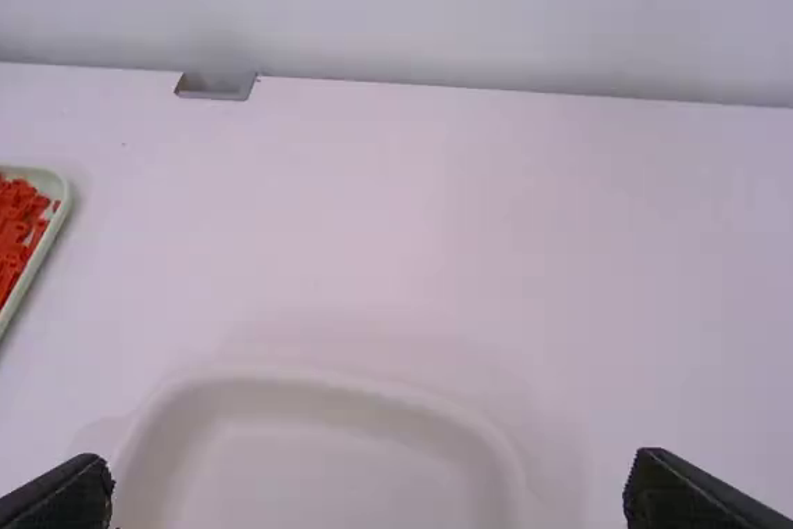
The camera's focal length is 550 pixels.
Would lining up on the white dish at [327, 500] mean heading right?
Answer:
no
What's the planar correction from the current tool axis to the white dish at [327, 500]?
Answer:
0.022 meters to the left and 0.145 meters down
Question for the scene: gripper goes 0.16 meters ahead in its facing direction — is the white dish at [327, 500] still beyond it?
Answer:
no
